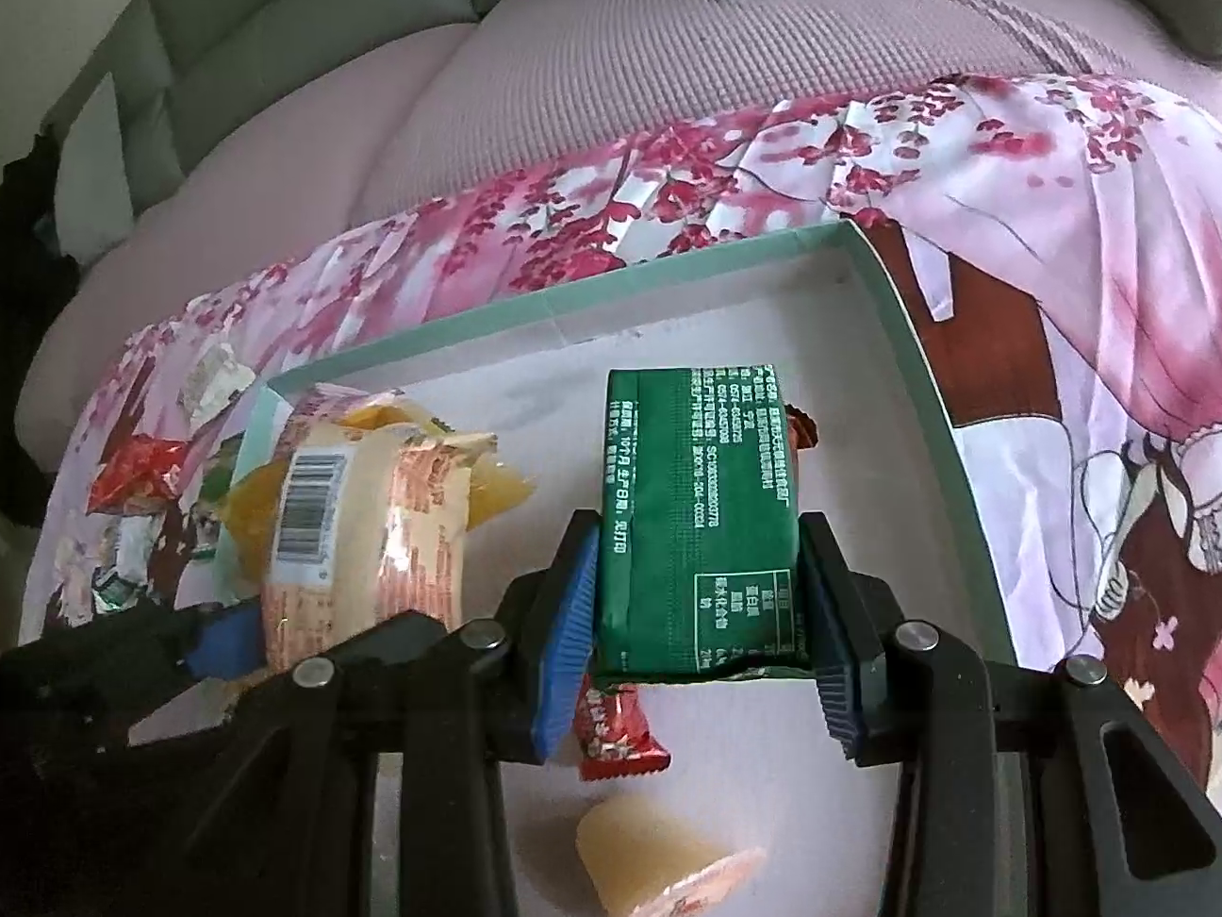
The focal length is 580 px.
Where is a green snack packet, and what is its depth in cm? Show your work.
Location: (697, 520)
Edge pixels: (604, 528), (796, 521)
Size in the image = sqrt((796 - 604)^2 + (528 - 521)^2) = 192 px
Actual size ≈ 3.8 cm
Distance from the camera = focal length * actual size / size in the image = 580 * 3.8 / 192 = 11.5 cm
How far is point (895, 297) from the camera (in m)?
0.176
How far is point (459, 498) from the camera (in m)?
0.147
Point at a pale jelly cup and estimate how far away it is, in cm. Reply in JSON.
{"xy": [645, 859], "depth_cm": 9.8}
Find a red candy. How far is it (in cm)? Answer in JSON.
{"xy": [617, 737], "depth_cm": 13.4}
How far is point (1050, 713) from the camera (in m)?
0.061
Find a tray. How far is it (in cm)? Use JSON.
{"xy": [569, 298], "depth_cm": 22.1}
